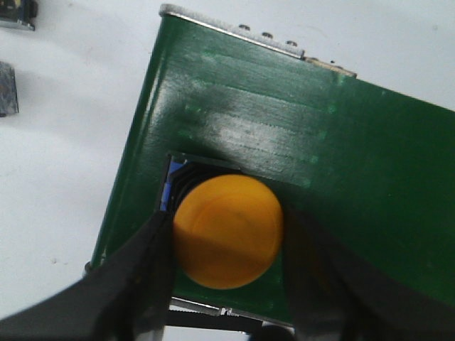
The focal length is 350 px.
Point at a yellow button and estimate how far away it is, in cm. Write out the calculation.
Position in the image: (228, 222)
Opposite edges: (228, 175), (228, 288)
Size in the image = 288 − 175 = 113 px
True size ≈ 3.9 cm
Distance from the camera = focal length × true size / size in the image = 350 × 3.9 / 113 = 12.1 cm
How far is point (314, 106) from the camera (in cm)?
19.5
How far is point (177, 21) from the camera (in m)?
0.183
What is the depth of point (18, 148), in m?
0.250
